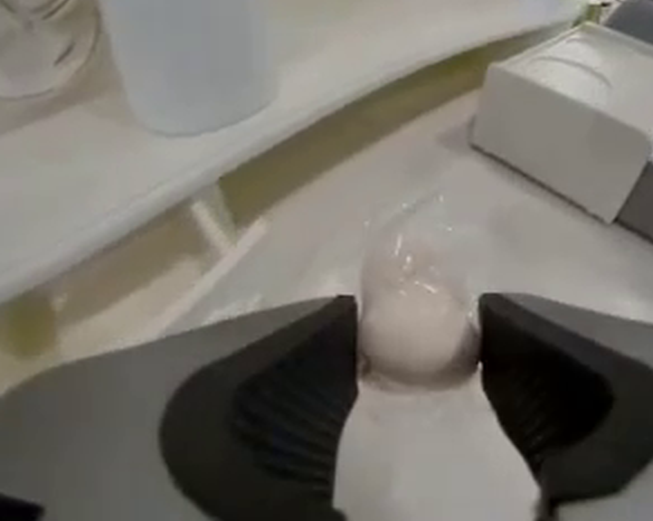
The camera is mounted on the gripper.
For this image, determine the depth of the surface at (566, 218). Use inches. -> 8.7 inches or so.
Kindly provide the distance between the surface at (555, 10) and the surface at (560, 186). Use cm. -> Straight line: 29.2 centimetres.
